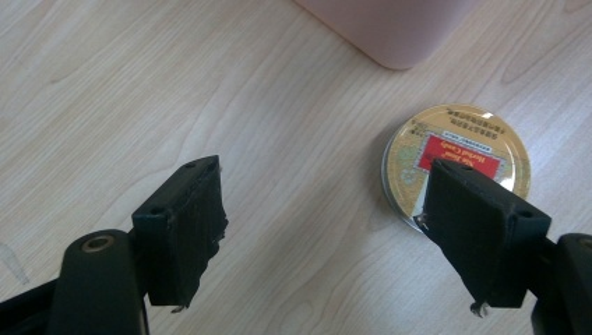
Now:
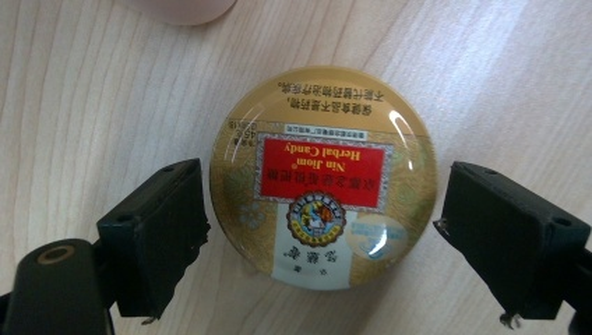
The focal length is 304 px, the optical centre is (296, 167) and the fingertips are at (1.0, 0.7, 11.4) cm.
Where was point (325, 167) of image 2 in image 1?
[461, 161]
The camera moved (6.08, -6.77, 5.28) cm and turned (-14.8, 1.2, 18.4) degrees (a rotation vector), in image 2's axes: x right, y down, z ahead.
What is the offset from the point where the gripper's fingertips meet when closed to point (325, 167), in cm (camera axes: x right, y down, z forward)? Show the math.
Match in image 1: (461, 161)
Lens distortion: small
Without the rotation = (461, 161) rotated by (14.8, -1.2, -18.4) degrees = (439, 27)
Disparity in y = 27 - 167 = -140 px
Pixels from centre = 27 - 167 = -140 px
Depth = (focal length · move down - pixels from centre · move ahead) / disparity = (304 · (-6.77) - (-140) · 5.28) / (-140) = (-2058.08 - (-739.2)) / (-140) = -1318.88 / (-140) = 9.4 cm
Right of the camera = (x - centre x) · depth / focal length = (325 - 296) · 9.4 / 304 = 0.9 cm
Down from the camera = (y - centre y) · depth / focal length = (167 - 167) · 9.4 / 304 = 0.0 cm
Offset = (right, down, depth) - fingertips = (0.9, 0.0, 9.4) - (1.0, 0.7, 11.4) = (-0.1, -0.7, -2.0) cm
Is that point where the fingertips would close? maybe
